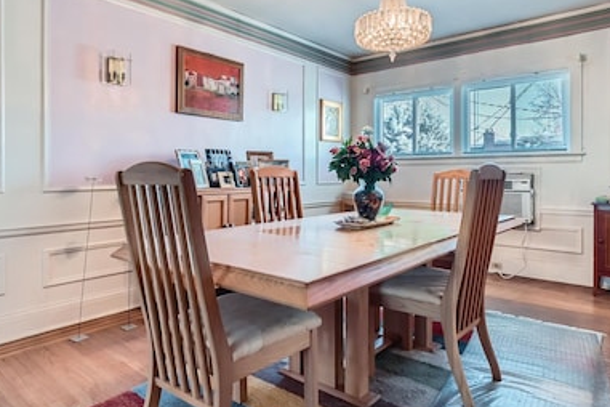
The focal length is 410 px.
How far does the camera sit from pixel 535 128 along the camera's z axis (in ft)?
13.3

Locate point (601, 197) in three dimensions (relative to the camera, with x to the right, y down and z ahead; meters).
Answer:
(2.66, -0.06, 3.66)

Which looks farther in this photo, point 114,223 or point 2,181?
point 114,223

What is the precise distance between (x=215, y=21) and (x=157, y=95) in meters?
0.94

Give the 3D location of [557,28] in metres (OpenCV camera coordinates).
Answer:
(2.40, -1.67, 3.79)

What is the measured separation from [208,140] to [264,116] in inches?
30.3

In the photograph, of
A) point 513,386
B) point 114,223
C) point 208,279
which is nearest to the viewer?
point 208,279

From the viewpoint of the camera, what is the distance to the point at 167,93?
3346 millimetres

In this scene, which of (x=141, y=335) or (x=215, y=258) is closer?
(x=215, y=258)

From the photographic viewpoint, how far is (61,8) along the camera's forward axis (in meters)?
2.72

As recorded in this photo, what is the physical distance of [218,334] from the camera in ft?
4.18

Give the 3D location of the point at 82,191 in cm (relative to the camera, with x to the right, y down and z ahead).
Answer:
(-154, -9, 289)

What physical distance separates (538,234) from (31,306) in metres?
4.24

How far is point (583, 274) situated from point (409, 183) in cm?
194

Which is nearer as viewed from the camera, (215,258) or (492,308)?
(215,258)

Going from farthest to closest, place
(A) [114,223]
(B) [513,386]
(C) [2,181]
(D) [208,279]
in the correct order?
1. (A) [114,223]
2. (C) [2,181]
3. (B) [513,386]
4. (D) [208,279]

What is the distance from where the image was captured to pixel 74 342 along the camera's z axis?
8.91 ft

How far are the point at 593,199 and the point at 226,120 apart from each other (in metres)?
3.45

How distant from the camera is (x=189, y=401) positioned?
142 cm

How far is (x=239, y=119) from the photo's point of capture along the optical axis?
12.9ft

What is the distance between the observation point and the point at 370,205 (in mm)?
2389

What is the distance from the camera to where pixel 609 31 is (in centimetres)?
356

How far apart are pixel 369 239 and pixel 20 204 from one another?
2205mm
